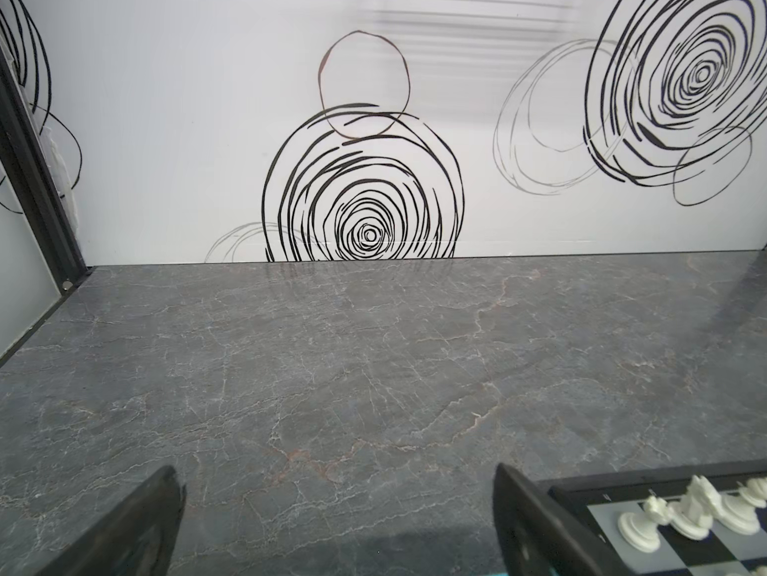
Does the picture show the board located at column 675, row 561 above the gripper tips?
No.
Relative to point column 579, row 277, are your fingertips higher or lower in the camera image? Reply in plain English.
The fingertips are lower in the camera image.
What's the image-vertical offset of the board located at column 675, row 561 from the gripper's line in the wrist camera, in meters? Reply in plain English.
In the gripper frame, the vertical correction needed to align with the board is 0.115 m down.
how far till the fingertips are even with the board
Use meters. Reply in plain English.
The gripper's remaining advance to be level with the board is 0.036 m.
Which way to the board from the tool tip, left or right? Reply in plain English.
The side of the gripper that the board is on is the right.
